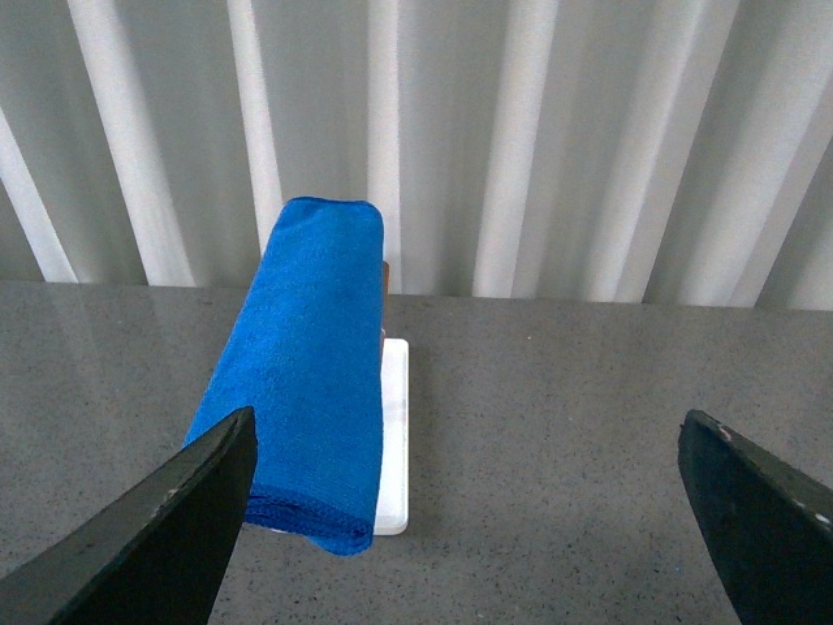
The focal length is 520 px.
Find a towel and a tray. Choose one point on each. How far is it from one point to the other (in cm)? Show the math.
Towel: pixel (305, 365), depth ≈ 31.2 cm
Tray: pixel (395, 444), depth ≈ 46.5 cm
Difference in the image plane ≈ 9.7 cm
Depth difference = 46.5 − 31.2 = 15.3 cm
Straight-line distance = √(difference in the image plane² + depth difference²) = √(9.7² + 15.3²) = 18.1 cm
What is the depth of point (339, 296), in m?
0.373
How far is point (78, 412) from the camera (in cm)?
48.7
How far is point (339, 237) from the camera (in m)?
0.431
